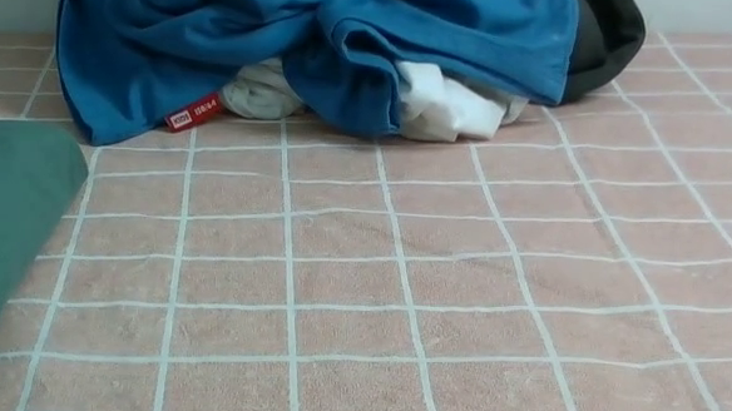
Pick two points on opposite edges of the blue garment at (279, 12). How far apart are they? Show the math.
Real size ≈ 27.2 cm
Endpoints: (59, 12), (577, 12)
Size in the image = 577 - 59 = 518 px
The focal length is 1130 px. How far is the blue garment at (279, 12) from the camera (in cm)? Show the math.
Distance = focal length × real size / size in the image = 1130 × 27.2 / 518 = 59.3 cm
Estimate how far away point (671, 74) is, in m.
0.673
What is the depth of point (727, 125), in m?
0.608
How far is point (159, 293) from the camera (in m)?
0.476
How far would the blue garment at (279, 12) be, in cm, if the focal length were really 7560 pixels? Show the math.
Distance = focal length × real size / size in the image = 7560 × 27.2 / 518 = 397.0 cm
